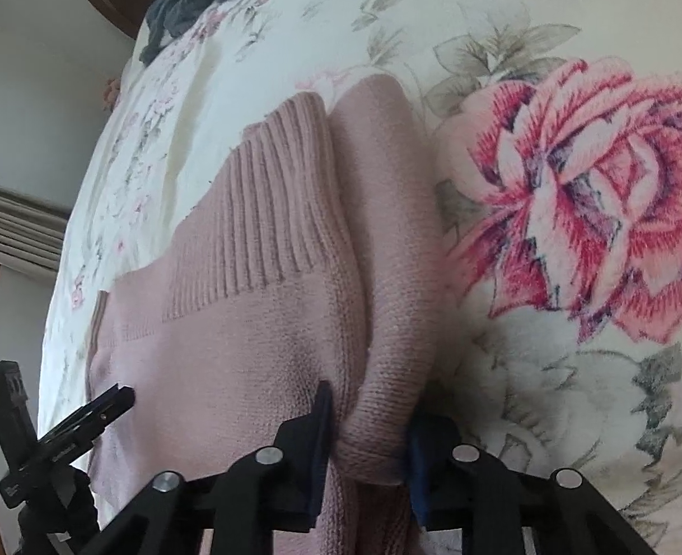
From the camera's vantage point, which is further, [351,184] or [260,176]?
[260,176]

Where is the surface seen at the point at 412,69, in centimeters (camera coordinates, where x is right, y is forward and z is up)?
(3.3, 14.5, 10.4)

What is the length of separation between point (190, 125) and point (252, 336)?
366 millimetres

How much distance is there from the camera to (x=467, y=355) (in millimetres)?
100

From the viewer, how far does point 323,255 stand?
12.0 cm

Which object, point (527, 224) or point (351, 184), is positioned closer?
point (527, 224)

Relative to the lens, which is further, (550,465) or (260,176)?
(260,176)

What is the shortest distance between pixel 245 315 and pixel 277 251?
31mm

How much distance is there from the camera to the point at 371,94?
0.12 meters

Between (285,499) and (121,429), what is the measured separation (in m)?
0.31

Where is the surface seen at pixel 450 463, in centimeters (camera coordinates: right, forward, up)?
(2.5, 7.0, -4.4)

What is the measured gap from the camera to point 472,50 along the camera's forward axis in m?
0.12

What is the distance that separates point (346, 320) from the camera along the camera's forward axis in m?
0.11

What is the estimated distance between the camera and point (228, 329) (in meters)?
0.15

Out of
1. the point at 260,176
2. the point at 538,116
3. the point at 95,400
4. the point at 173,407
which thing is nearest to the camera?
the point at 538,116

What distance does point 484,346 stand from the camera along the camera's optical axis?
0.319 ft

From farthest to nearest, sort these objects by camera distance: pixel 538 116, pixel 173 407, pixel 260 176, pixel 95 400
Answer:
pixel 95 400 > pixel 173 407 > pixel 260 176 > pixel 538 116

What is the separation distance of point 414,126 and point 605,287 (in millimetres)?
87

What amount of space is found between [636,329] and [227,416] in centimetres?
16.1

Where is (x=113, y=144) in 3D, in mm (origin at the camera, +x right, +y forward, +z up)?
(-603, 708, 356)

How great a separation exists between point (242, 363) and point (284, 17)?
363 millimetres

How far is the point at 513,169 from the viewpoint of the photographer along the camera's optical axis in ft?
0.34

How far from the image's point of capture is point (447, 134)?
0.13 metres
